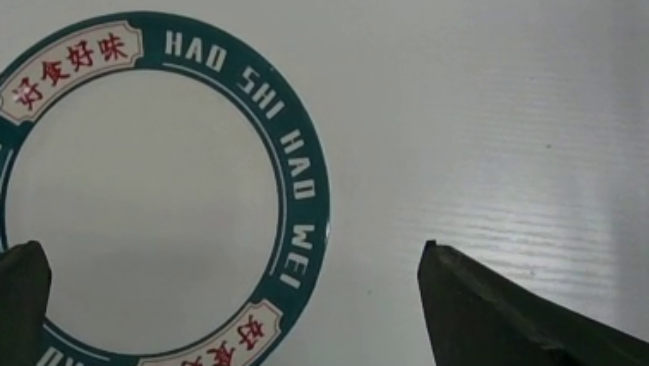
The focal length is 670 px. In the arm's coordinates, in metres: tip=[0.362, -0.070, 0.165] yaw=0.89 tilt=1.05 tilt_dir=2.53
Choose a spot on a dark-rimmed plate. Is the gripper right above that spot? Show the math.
Dark-rimmed plate: at (133, 210)
Spot straight below the gripper: (286, 278)
Gap right in the image ~ -0.071 m
Gap up in the image ~ 0.032 m
Image right, in the arm's axes = (cos(yaw), sin(yaw)) = (cos(0.89), sin(0.89)) = (0.629, 0.777)
Image up, in the arm's axes = (-sin(yaw), cos(yaw)) = (-0.777, 0.629)
Move = gap right * image right + gap up * image up = -0.071 * (0.629, 0.777) + 0.032 * (-0.777, 0.629) = (-0.070, -0.035) m
Goal = tip + move = (0.362, -0.070) + (-0.070, -0.035) = (0.292, -0.105) m
Length of the move = sqrt((-0.070)**2 + (-0.035)**2) = 0.078 m
Lined up (within 0.02 m)? 0.078 >= 0.02, so no
